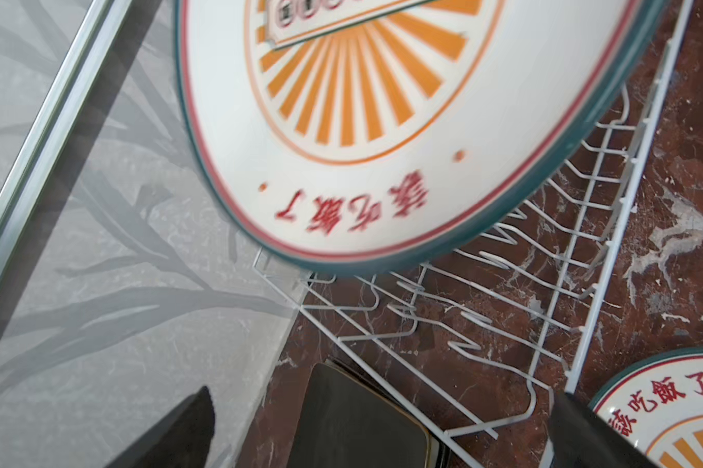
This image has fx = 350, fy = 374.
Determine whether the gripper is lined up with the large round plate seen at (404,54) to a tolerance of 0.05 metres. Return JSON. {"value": false}
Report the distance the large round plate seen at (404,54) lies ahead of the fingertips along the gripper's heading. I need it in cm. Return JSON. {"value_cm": 8}
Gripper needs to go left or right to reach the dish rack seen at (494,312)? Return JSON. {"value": "right"}
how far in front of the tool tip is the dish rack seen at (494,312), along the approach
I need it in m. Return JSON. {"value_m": 0.22}
